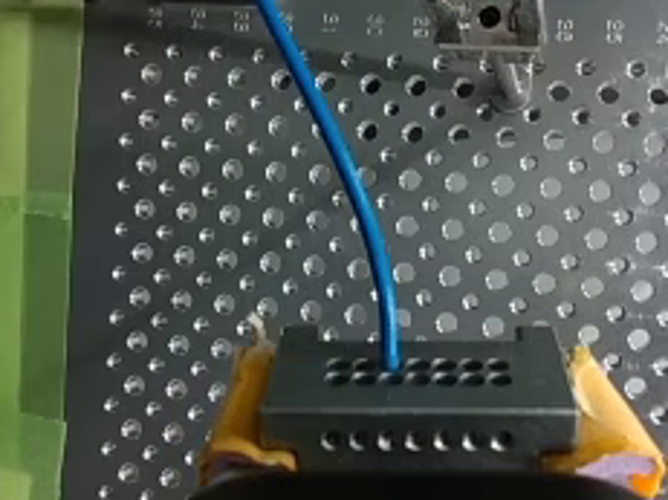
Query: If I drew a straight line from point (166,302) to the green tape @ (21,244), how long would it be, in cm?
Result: About 7.5 cm.
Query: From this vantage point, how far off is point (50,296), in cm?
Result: About 41.3 cm.
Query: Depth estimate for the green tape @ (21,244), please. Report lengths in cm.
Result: About 41.6 cm.
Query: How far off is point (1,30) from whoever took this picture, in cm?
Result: About 41.6 cm.
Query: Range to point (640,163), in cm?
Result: About 34.8 cm.
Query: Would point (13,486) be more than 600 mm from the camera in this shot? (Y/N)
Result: N.
